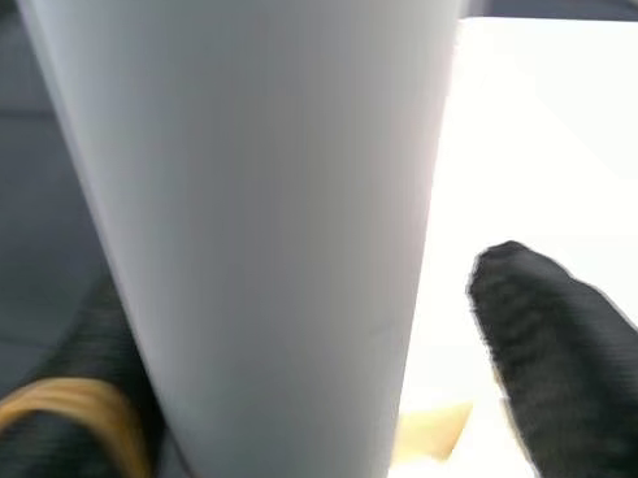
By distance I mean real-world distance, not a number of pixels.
I'd like to know the distance between the spot at [302, 153] and the spot at [344, 108]. About 0.6 cm apart.
Give the depth of the spot at [391, 370] relative to the camera. I'd estimate 6.9 cm.
whats closer to the camera the spot at [520, 311] or the spot at [302, 153] The spot at [302, 153], it seems.
Tell me the distance from the viewpoint to the spot at [344, 108]. It's 4.8 cm away.
So how far away from us is the spot at [267, 437] in this picture? Looks like 6.4 cm.
Let me know the depth of the spot at [344, 446]. Depth: 7.0 cm.
